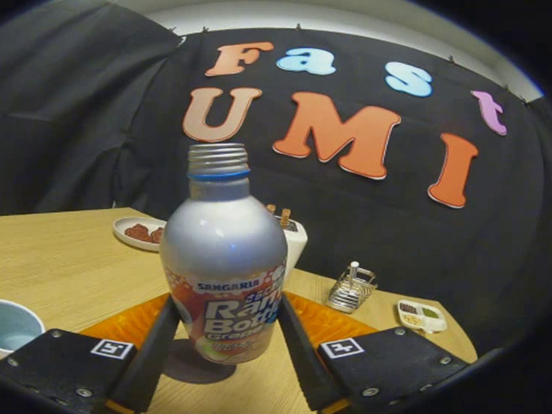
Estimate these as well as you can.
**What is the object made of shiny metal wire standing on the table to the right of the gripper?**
It is a small metal wire rack or holder.

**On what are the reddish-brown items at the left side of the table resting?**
On a white plate

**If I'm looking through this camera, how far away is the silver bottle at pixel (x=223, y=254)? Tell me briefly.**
The depth of the silver bottle at pixel (x=223, y=254) is 9.2 cm.

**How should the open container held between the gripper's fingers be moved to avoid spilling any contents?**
Keep it upright and move it slowly

